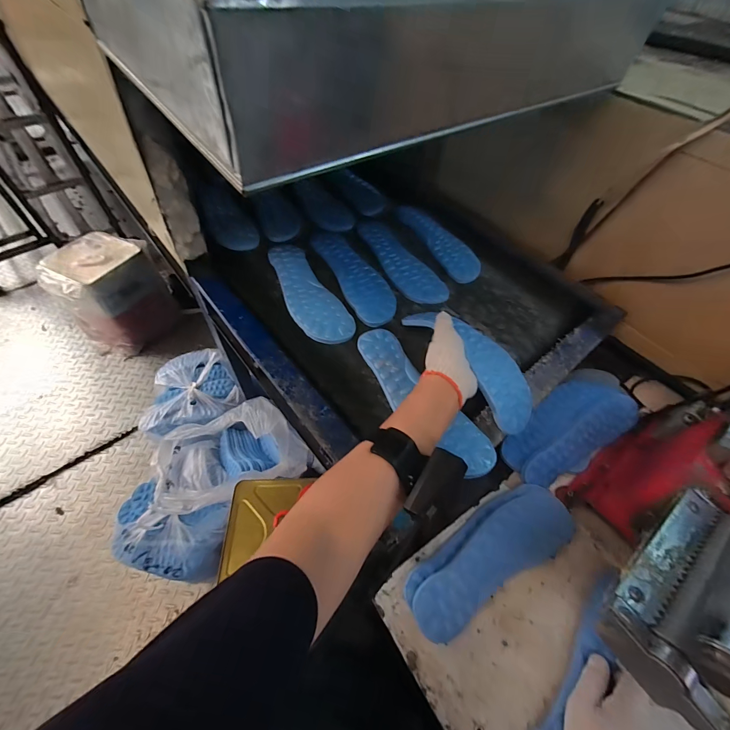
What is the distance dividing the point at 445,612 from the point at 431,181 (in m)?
0.819

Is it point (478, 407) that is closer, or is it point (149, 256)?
point (478, 407)

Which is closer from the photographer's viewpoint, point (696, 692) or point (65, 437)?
point (696, 692)

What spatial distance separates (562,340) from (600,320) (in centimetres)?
9.9

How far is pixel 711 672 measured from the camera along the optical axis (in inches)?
8.55

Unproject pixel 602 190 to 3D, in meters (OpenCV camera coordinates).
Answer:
(0.389, -0.286, 0.545)

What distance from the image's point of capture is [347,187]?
0.785 meters

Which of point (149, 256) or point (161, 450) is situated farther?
point (149, 256)

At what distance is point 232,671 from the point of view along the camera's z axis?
0.223 meters

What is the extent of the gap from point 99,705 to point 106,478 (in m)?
1.118

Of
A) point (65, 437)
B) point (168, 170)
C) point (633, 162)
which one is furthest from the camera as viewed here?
point (65, 437)

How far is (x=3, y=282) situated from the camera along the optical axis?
4.503ft

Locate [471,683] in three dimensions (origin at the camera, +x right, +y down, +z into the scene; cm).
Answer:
(12.5, 37.5, 39.0)

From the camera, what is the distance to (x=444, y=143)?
721mm

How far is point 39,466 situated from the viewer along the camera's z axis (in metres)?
1.025

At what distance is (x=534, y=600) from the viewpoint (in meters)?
0.441

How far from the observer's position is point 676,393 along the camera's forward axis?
1.989ft

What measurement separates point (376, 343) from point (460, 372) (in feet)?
0.497

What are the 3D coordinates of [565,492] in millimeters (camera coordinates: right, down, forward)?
(312, 200, 518)

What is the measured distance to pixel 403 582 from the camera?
0.441 meters

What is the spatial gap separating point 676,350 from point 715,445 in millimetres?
379

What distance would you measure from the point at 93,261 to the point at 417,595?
1.353 metres

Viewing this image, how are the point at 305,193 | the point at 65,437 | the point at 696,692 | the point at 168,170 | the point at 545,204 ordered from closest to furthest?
the point at 696,692
the point at 168,170
the point at 545,204
the point at 305,193
the point at 65,437
